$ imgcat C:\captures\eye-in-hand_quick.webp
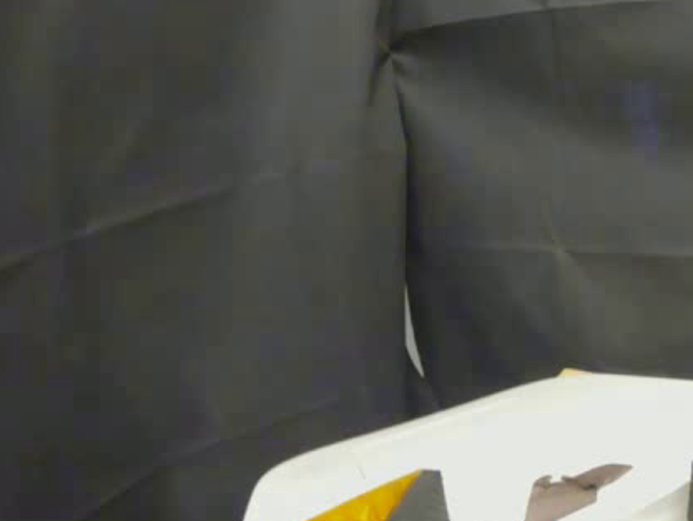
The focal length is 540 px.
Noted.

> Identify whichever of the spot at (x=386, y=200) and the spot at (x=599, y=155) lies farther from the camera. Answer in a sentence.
The spot at (x=386, y=200) is more distant.
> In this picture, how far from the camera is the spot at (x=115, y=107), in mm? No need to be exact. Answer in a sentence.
It's about 672 millimetres away.
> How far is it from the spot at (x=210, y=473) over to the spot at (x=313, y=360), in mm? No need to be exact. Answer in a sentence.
I get 295 millimetres.
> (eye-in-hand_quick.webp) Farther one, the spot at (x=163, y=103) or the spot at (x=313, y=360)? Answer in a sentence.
My answer is the spot at (x=313, y=360).
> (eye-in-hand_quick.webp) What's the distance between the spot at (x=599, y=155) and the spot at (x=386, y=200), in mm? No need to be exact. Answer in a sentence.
The distance is about 392 millimetres.
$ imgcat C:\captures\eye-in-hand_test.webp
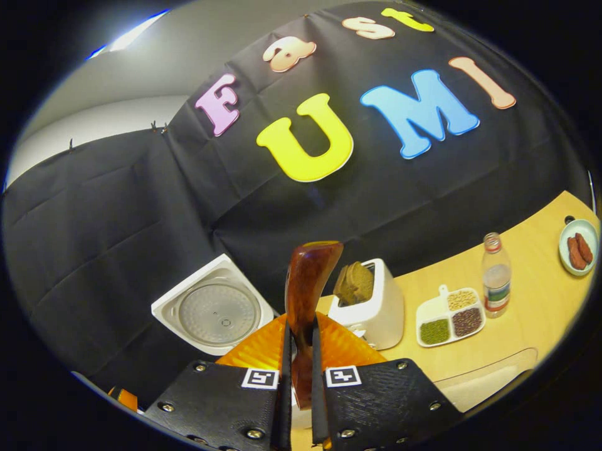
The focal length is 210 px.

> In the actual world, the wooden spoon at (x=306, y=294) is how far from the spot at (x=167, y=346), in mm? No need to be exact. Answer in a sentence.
That's roughly 1018 millimetres.
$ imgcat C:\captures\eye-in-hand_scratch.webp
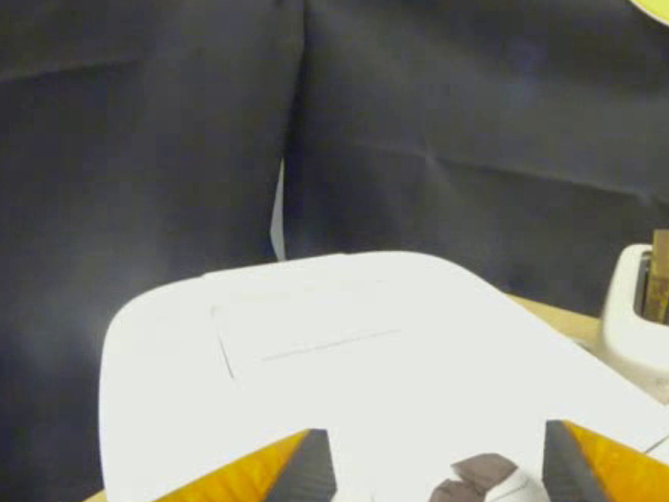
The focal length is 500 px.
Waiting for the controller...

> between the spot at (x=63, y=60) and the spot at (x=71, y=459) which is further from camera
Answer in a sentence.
I think the spot at (x=71, y=459).
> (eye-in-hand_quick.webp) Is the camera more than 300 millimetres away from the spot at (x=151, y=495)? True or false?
true
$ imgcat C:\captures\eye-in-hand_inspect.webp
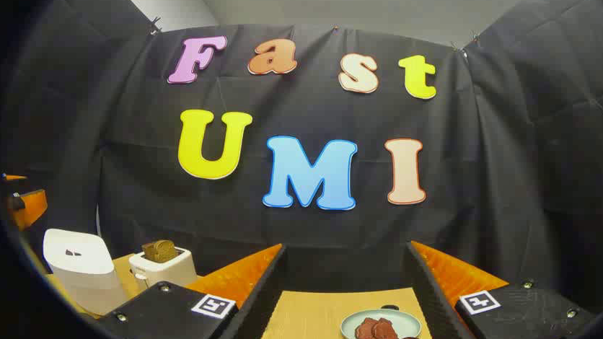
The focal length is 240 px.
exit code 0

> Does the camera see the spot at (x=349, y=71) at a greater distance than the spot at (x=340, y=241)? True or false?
true
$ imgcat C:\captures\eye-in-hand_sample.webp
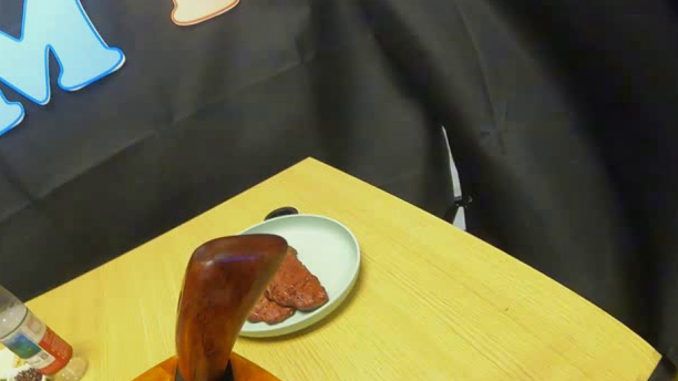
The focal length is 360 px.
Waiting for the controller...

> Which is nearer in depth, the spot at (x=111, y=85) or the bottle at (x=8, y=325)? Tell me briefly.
Looks like the bottle at (x=8, y=325).
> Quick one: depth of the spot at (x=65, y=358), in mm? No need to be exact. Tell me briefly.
301 millimetres or so.
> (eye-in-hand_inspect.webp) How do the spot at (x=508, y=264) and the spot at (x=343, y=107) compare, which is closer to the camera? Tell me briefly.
Should be the spot at (x=508, y=264).
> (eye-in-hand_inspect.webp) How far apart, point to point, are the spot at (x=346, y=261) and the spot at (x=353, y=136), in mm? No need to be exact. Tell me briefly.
Approximately 608 millimetres.
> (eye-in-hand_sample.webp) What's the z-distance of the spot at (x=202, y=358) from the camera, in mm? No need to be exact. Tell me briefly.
About 95 millimetres.
